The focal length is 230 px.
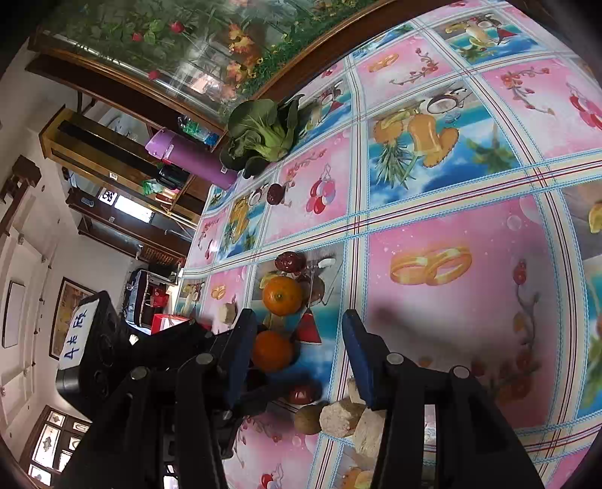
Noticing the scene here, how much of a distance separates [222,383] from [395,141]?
21.4 cm

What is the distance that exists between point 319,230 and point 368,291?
3.22 inches

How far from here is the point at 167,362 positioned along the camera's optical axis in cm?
15.8

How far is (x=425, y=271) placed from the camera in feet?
0.407

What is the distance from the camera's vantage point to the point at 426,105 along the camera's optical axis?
0.161 metres

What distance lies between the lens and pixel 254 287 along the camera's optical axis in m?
0.256

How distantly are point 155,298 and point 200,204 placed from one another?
105.37 inches

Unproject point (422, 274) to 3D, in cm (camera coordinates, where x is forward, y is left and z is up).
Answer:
(12.5, -7.5, -1.2)

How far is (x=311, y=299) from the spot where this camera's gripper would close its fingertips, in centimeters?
5.8

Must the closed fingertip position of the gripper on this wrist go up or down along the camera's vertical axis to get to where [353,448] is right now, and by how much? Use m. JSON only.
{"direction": "down", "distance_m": 0.088}

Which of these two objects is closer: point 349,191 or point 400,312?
point 400,312

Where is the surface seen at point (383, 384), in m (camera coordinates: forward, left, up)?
(0.066, -0.029, -0.044)

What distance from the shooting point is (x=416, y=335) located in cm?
11.4

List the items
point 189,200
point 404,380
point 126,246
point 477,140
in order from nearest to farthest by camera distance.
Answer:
1. point 404,380
2. point 477,140
3. point 189,200
4. point 126,246

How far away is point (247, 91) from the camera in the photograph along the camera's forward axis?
3.416 feet

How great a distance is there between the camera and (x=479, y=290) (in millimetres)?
95

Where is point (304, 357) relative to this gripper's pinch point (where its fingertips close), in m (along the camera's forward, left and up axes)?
(0.039, -0.004, -0.044)

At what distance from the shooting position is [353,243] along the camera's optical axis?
0.571 ft

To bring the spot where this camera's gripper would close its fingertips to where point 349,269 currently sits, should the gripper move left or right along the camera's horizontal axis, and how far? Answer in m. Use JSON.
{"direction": "right", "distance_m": 0.037}

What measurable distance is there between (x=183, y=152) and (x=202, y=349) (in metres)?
0.419

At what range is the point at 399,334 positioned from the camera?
122 millimetres

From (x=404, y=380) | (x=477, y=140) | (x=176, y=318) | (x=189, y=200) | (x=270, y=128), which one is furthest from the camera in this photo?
(x=189, y=200)

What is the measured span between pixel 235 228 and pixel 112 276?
16.936 feet

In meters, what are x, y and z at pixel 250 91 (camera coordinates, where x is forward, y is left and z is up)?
(1.042, 0.267, 0.907)

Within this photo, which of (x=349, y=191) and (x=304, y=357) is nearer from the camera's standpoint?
(x=304, y=357)

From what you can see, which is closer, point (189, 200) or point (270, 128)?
point (270, 128)

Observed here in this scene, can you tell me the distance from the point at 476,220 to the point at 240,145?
313 millimetres
